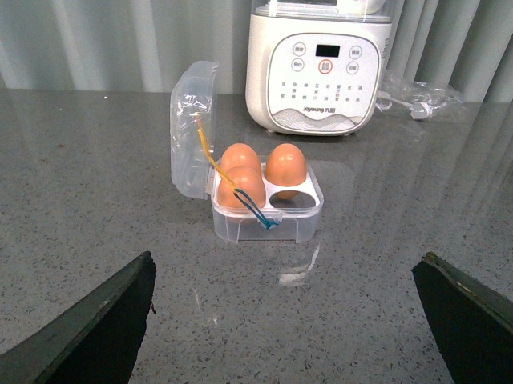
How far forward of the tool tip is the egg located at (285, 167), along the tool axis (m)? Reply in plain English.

About 0.205 m.

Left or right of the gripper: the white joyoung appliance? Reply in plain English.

Going by the photo, right.

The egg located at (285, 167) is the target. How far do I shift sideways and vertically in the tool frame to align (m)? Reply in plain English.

Go 0.020 m right and 0.061 m down.

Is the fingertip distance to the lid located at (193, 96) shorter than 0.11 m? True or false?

False.

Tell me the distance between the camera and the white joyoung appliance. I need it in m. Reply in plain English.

Somewhere near 0.416 m.

